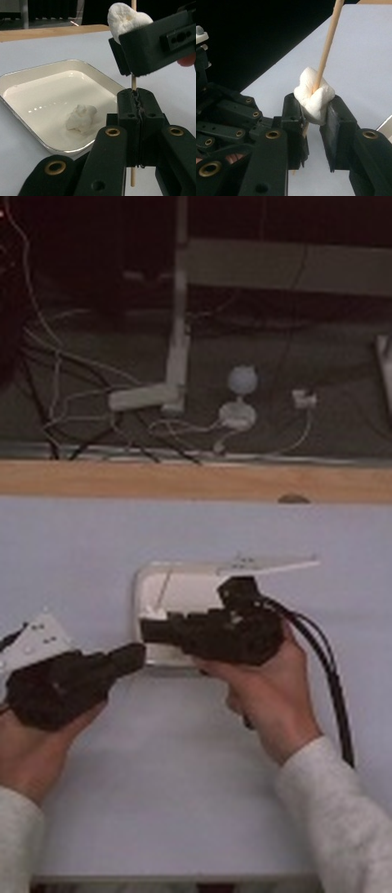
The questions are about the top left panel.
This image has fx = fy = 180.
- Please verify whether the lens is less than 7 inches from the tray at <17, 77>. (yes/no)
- no
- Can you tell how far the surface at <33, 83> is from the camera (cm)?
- approximately 26.8 centimeters
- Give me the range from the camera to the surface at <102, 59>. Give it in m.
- approximately 0.381 meters
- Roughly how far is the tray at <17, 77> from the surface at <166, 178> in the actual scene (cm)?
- approximately 23.9 centimeters
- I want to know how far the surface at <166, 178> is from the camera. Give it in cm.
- approximately 6.9 centimeters
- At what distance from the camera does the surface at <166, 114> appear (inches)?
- approximately 10.8 inches
